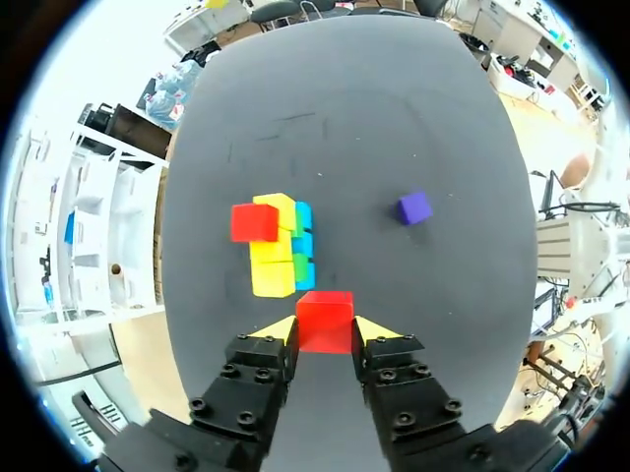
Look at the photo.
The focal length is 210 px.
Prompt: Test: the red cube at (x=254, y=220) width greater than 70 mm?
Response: No

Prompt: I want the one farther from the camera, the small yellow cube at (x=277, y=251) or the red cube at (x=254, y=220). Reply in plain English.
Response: In this photo, of the small yellow cube at (x=277, y=251) and the red cube at (x=254, y=220), the more distant one is the small yellow cube.

